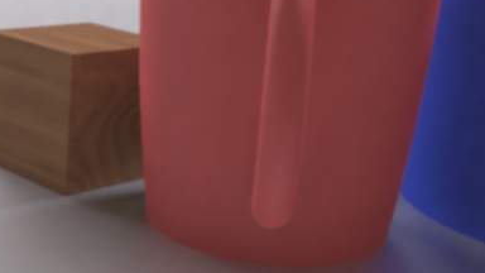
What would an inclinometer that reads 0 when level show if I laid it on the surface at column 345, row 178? Roughly 84 deg
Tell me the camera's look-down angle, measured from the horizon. Roughly 15 deg
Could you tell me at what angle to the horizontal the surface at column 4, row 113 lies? Roughly 90 deg
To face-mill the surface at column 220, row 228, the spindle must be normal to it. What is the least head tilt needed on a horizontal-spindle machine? Roughly 7 deg
